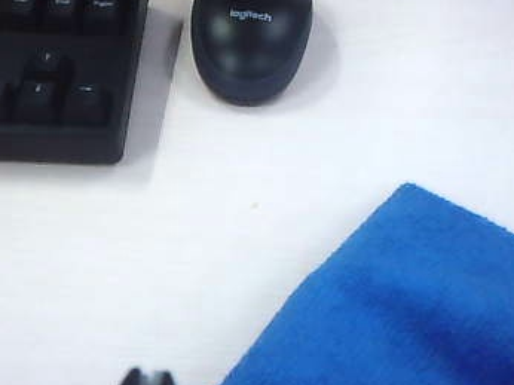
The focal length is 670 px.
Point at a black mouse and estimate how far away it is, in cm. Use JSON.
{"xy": [250, 17], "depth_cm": 32.5}
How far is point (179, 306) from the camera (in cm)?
23.8
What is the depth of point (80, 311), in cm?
23.5
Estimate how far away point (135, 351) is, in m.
0.224
